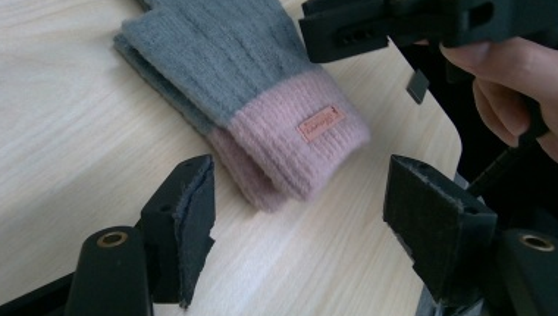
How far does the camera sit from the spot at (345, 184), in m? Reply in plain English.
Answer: I'd say 0.22 m.
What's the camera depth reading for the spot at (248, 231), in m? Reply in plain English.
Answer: The camera is 0.16 m from the spot at (248, 231).
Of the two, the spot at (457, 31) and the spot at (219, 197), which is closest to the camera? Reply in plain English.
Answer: The spot at (457, 31) is in front.
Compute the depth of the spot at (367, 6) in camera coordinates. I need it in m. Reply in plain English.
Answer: Looks like 0.14 m.
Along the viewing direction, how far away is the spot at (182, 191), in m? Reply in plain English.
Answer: About 0.08 m from the camera.
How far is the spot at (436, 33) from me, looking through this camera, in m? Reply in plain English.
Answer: Estimated at 0.13 m.
